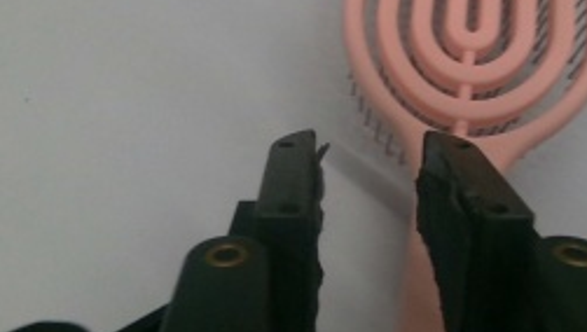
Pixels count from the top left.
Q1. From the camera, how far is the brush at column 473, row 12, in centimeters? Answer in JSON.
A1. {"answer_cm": 14.7}

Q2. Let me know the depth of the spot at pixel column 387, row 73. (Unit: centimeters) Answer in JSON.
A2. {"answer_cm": 14.0}

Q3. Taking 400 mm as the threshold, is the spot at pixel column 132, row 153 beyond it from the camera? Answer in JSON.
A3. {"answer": false}

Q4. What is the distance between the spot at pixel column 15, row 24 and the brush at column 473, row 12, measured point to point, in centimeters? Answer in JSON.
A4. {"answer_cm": 14.8}

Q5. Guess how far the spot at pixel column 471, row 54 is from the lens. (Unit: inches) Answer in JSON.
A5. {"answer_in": 5.5}

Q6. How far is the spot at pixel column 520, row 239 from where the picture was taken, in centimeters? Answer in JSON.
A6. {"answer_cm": 7.0}

